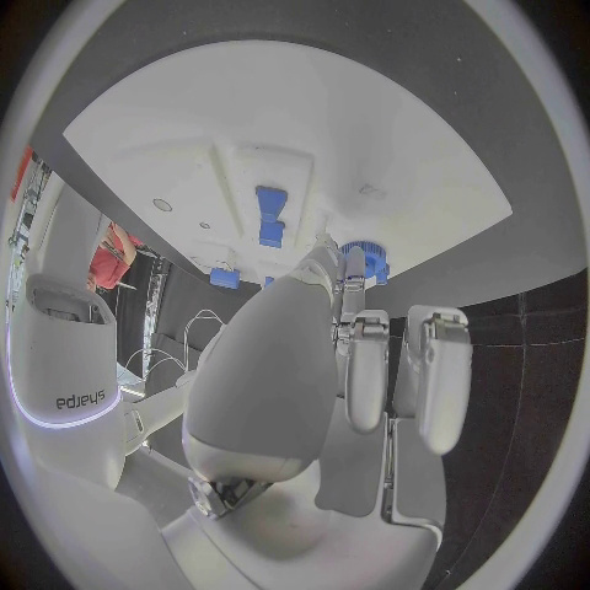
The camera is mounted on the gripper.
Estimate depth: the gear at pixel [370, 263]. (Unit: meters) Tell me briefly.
0.172 m, roughly.

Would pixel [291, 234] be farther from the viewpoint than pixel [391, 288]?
no

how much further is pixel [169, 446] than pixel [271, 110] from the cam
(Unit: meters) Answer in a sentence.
The gap is 0.892 m.

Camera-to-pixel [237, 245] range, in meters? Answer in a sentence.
Pixel [237, 245] sits about 0.221 m away.

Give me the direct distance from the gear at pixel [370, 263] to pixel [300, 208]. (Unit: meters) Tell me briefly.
Roughly 0.094 m.

